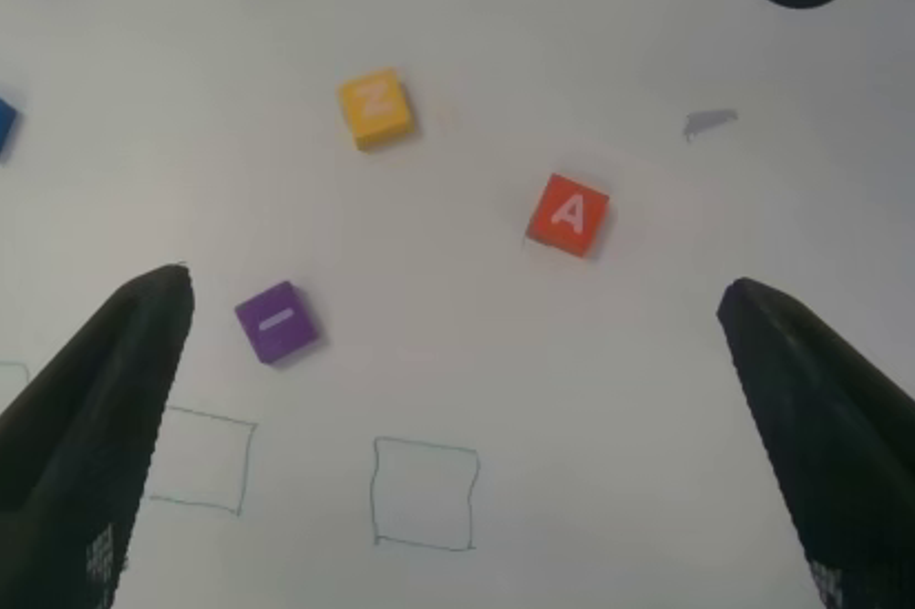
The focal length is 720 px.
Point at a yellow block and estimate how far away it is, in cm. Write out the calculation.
Pixel: (373, 96)
Opposite edges: (363, 76), (388, 140)
Apparent size = √((388 − 363)² + (140 − 76)²) = 69 px
Real size ≈ 3.4 cm
Distance = focal length × real size ÷ apparent size = 720 × 3.4 ÷ 69 = 35.5 cm
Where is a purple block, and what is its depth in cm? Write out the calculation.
Pixel: (275, 320)
Opposite edges: (261, 292), (292, 354)
Apparent size = √((292 − 261)² + (354 − 292)²) = 69 px
Real size ≈ 3.3 cm
Distance = focal length × real size ÷ apparent size = 720 × 3.3 ÷ 69 = 34.4 cm
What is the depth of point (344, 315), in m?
0.36
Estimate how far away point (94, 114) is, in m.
0.38
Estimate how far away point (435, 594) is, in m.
0.34
